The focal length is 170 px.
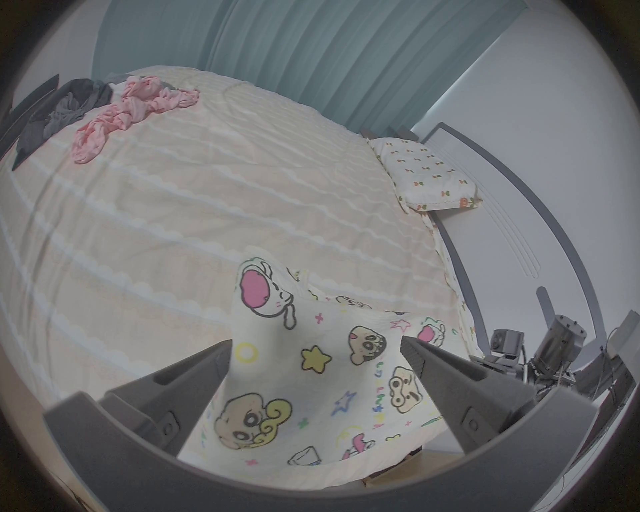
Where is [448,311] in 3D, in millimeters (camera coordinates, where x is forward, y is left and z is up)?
(406, -367, -158)

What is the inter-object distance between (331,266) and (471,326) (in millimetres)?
560

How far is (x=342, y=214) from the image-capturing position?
37.1 centimetres

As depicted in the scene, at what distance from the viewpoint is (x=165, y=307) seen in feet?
0.44

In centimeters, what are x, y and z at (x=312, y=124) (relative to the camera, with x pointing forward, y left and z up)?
(67.5, 3.1, 60.6)

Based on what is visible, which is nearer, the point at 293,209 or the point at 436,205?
the point at 293,209

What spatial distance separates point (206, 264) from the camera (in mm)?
186

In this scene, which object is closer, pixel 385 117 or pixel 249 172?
pixel 249 172

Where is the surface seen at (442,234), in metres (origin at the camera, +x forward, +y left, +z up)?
(0.730, -0.602, 0.103)

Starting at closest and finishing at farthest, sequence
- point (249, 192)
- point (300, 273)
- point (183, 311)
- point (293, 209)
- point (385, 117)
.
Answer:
point (183, 311) < point (300, 273) < point (249, 192) < point (293, 209) < point (385, 117)

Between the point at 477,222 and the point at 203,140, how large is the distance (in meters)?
0.99

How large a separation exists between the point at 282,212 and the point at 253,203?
5.0 cm

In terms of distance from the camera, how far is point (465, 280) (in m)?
0.57

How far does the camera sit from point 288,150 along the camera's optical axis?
41.9cm

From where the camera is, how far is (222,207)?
0.23 m

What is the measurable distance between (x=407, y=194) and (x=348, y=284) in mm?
551

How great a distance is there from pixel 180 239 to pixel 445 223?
98.2 centimetres

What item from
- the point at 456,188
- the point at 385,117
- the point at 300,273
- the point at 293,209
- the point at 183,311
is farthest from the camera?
the point at 385,117

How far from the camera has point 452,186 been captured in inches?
23.62

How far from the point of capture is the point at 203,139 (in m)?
0.28

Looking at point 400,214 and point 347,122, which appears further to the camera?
point 347,122

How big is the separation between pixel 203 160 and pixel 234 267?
22.5 cm

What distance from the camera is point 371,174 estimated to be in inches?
24.35
